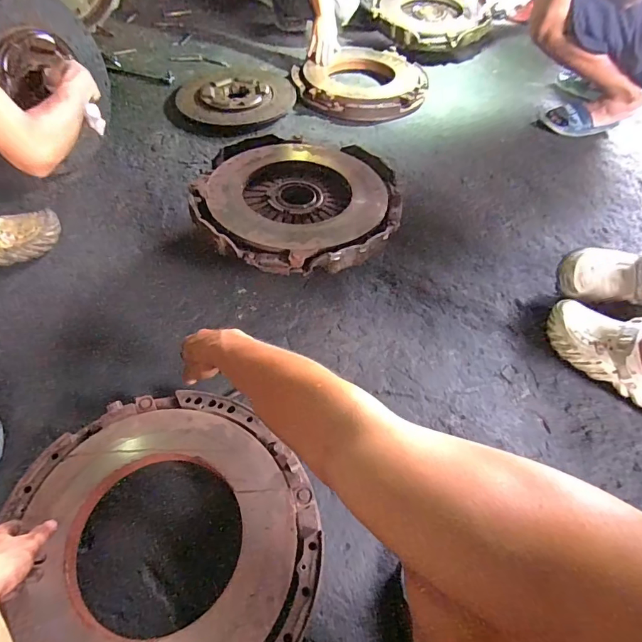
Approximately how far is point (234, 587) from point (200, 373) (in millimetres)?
297

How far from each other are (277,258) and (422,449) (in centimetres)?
58.2

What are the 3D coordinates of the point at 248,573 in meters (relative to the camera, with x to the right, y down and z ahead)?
(-0.100, 0.350, 0.544)

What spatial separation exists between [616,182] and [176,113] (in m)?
1.329

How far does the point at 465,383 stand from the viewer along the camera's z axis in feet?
2.678

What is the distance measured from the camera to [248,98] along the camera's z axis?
1365 mm

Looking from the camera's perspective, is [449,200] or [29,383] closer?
[29,383]

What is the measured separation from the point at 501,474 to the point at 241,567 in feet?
1.514

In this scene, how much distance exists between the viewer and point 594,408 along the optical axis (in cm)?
80.0

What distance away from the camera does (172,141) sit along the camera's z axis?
48.77 inches

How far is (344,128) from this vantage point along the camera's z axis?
1.374 metres

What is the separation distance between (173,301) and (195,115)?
0.745 m

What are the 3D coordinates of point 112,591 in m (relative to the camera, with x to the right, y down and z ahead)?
(-0.299, 0.387, 0.548)

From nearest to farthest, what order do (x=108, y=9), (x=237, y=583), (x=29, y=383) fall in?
(x=237, y=583) < (x=29, y=383) < (x=108, y=9)

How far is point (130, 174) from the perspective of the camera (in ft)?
3.717

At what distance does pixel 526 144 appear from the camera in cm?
135.1

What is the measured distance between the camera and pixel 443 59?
167.4cm

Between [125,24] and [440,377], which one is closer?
[440,377]

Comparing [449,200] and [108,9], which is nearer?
[449,200]

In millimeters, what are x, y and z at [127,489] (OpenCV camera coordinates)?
(-304, 264, 612)

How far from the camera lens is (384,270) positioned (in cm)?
97.6

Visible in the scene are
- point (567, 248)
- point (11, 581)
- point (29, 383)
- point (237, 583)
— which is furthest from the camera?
point (567, 248)

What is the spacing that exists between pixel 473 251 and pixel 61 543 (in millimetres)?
988
